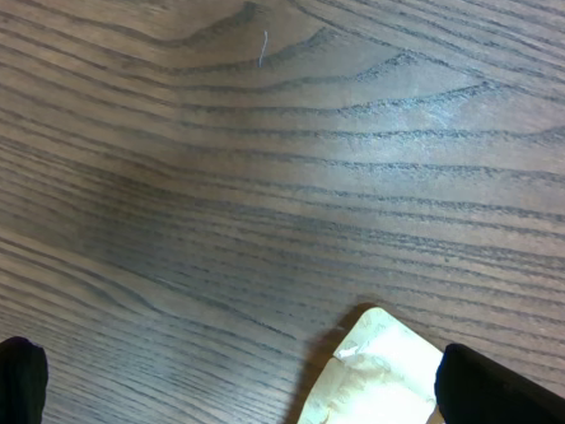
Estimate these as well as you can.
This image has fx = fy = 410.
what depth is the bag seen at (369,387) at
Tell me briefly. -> 17.2 centimeters from the camera.
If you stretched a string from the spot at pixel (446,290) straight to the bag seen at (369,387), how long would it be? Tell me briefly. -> Best guess: 5.1 centimeters.
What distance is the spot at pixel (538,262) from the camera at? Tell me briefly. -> I'd estimate 17.9 centimeters.
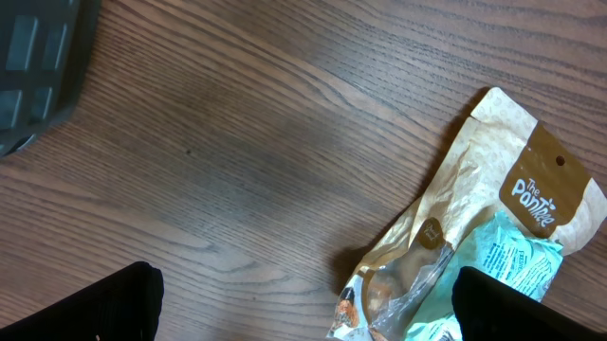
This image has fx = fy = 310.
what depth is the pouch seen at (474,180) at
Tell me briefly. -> 20.7 centimeters from the camera.
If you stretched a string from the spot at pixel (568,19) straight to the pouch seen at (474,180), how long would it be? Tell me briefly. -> Best guess: 13.0 centimeters.
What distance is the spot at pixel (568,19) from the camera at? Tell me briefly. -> I'd estimate 21.0 centimeters.
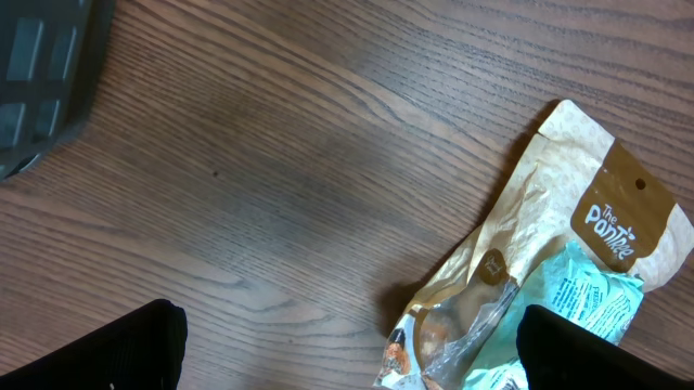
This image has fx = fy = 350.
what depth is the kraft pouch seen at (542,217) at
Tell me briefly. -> 20.7 centimeters from the camera.
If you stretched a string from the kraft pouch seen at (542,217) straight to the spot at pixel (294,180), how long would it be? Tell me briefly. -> Best guess: 15.5 centimeters.
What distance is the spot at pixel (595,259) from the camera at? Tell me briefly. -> I'd estimate 21.0 centimeters.
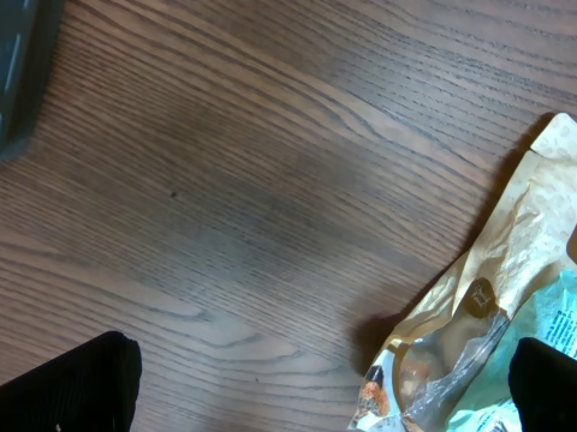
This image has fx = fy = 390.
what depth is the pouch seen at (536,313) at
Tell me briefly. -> 19.1 centimeters from the camera.
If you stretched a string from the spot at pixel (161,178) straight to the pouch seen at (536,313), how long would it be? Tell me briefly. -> Best guess: 22.0 centimeters.
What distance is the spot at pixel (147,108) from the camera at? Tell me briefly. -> I'd estimate 22.6 centimeters.
